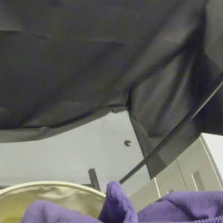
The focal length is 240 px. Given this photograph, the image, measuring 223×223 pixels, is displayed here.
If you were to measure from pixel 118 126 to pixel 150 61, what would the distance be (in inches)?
18.54

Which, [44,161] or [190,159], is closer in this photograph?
[190,159]

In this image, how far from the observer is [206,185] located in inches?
23.33

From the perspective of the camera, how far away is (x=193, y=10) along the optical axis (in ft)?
3.34

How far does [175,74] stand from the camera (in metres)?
1.29

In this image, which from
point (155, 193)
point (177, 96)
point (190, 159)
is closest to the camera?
point (190, 159)

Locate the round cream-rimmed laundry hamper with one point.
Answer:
(21, 197)

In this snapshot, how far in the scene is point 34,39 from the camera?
0.82 meters

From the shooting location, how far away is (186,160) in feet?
2.26

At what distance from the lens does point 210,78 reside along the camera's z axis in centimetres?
112.8

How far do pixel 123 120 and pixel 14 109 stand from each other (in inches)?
25.93

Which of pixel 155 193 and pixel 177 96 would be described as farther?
pixel 177 96

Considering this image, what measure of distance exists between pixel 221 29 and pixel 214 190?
0.88 m

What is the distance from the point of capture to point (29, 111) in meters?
1.06

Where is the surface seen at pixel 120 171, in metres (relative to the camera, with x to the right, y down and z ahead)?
(0.053, 0.341, 1.147)

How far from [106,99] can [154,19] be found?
50.9cm

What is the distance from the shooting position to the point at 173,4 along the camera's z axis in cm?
95.3

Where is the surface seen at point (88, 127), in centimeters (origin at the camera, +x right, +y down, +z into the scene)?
(-12.6, 10.0, 126.8)
